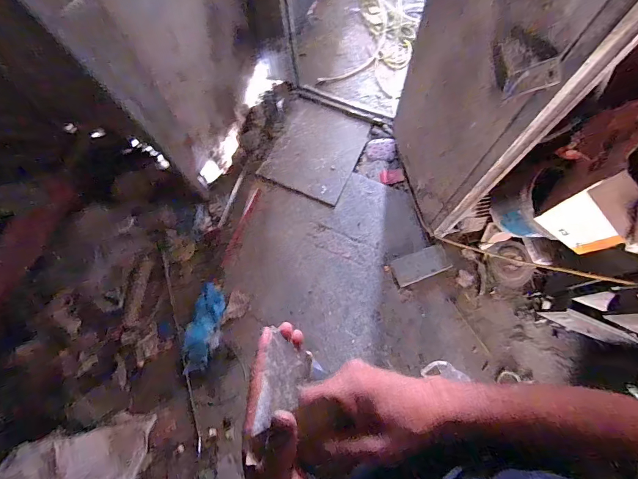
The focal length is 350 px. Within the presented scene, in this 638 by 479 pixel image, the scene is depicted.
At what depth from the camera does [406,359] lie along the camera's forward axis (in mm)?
1439

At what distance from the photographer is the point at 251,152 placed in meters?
1.693

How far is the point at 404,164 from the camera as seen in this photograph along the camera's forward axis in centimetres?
163.2

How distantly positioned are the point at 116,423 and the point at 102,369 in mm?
219

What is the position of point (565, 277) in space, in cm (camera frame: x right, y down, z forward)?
(82.9, 12.8, 117.3)

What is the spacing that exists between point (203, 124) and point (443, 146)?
0.929m

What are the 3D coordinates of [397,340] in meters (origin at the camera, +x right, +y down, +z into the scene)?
(0.329, 0.421, 1.463)

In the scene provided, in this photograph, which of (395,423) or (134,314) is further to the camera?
(134,314)

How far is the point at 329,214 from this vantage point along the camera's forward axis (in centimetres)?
162.0

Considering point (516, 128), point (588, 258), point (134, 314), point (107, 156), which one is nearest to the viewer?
point (516, 128)

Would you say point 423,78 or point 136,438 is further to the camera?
point 136,438

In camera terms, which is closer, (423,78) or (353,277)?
(423,78)

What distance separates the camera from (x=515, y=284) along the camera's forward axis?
1.471m

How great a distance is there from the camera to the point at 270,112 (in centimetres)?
175.9

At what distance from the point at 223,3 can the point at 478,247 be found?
1.374 m

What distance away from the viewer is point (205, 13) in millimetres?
1222

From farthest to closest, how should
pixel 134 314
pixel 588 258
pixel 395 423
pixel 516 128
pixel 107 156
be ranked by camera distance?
1. pixel 134 314
2. pixel 107 156
3. pixel 588 258
4. pixel 516 128
5. pixel 395 423

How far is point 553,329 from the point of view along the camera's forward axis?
4.533 feet

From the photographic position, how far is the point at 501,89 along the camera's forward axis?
84.1 centimetres

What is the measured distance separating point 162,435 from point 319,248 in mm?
1000

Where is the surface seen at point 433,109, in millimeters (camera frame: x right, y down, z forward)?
(396, -448, 1205)

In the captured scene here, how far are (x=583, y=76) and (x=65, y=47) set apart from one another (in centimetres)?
112.7

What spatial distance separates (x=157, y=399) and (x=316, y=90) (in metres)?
1.632
